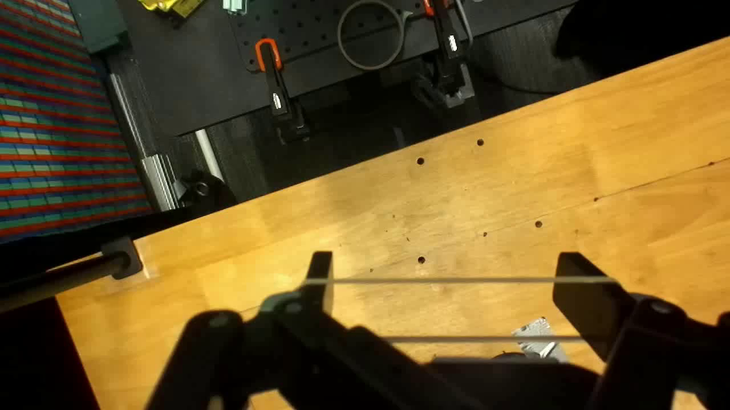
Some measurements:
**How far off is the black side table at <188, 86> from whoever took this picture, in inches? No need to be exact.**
Roughly 22in from the viewpoint.

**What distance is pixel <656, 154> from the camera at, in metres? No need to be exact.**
Roughly 0.53m from the viewpoint.

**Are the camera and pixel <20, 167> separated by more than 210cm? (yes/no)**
no

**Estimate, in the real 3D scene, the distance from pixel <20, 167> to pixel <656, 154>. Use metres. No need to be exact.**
I get 1.14m.

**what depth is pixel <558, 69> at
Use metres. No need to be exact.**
Maybe 1.28m.

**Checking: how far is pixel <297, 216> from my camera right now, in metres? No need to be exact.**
Its depth is about 0.57m.

